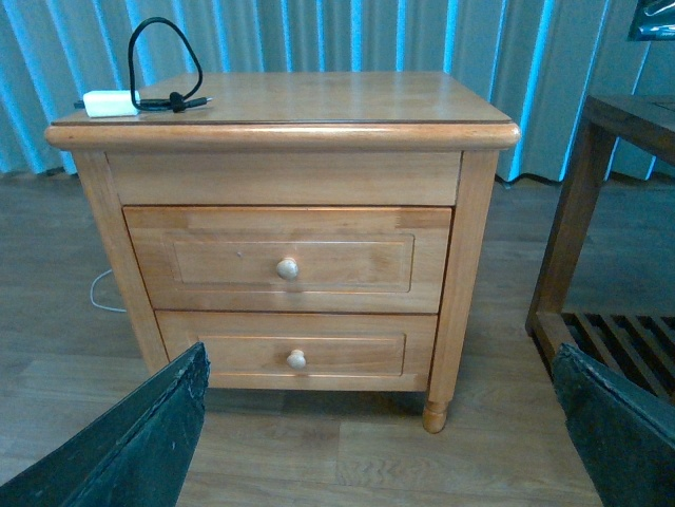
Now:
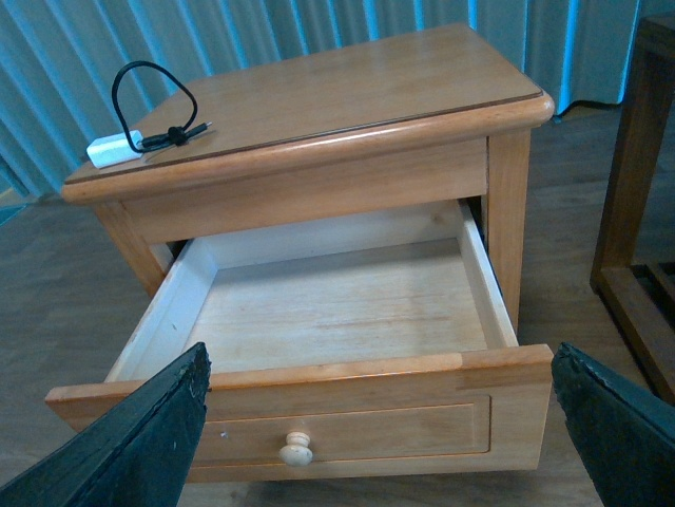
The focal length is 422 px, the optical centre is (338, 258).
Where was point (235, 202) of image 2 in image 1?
[222, 174]
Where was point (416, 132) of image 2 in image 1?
[403, 135]
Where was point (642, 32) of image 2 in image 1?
[589, 106]
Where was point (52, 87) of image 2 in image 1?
[22, 62]
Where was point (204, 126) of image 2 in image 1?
[204, 100]
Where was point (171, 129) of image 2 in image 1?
[173, 94]
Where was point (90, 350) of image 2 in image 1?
[11, 331]
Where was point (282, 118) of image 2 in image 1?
[279, 107]
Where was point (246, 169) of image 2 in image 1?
[241, 141]
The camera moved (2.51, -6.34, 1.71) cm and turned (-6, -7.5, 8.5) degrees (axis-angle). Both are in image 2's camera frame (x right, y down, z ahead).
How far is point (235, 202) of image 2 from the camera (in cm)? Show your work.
Same point in image 1: (222, 174)
Lens distortion: small
Corrected for the turn = (222, 174) rotated by (6, 7.5, -8.5) degrees = (263, 144)
Parallax in y = 144 − 202 = -58 px
Pixels from centre = 144 − 258 = -114 px
Depth = (focal length × move down − pixels from centre × move ahead) / parallax = (422 × (-6.34) − (-114) × 1.71) / (-58) = (-2675.48 − (-194.94)) / (-58) = -2480.54 / (-58) = 42.8 cm
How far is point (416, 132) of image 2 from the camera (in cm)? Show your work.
Same point in image 1: (403, 135)
Lens distortion: small
Corrected for the turn = (403, 135) rotated by (6, 7.5, -8.5) degrees = (441, 68)
Parallax in y = 68 − 132 = -64 px
Pixels from centre = 68 − 258 = -190 px
Depth = (focal length × move down − pixels from centre × move ahead) / parallax = (422 × (-6.34) − (-190) × 1.71) / (-64) = (-2675.48 − (-324.9)) / (-64) = -2350.58 / (-64) = 36.7 cm
